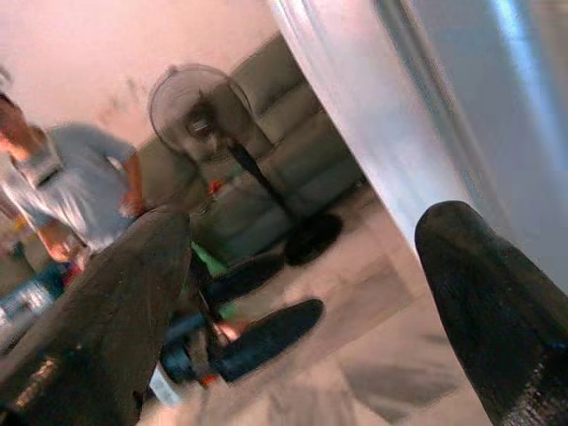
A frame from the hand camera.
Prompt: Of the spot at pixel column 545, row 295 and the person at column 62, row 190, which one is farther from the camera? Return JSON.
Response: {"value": "person at column 62, row 190"}

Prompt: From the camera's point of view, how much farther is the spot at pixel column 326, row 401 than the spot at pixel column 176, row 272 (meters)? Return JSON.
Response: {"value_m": 0.904}

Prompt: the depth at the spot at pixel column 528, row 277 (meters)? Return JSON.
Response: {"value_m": 0.064}

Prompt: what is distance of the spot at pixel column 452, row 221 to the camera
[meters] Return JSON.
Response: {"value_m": 0.085}

